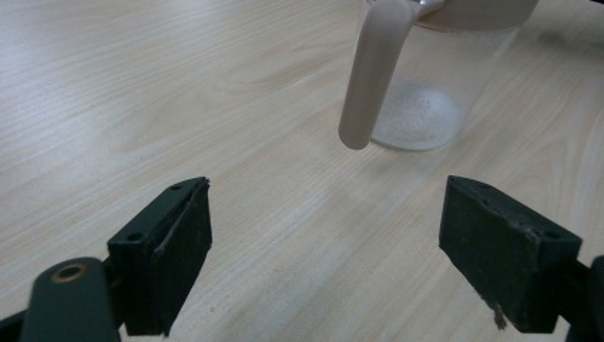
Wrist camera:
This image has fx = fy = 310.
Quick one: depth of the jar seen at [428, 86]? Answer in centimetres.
15.5 centimetres.

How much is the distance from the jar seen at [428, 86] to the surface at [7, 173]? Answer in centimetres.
22.2 centimetres.

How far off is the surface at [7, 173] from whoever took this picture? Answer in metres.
0.161 metres.

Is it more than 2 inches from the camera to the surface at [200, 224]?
Yes.

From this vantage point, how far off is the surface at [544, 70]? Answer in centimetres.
26.5 centimetres.

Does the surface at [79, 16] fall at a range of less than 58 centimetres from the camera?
Yes.

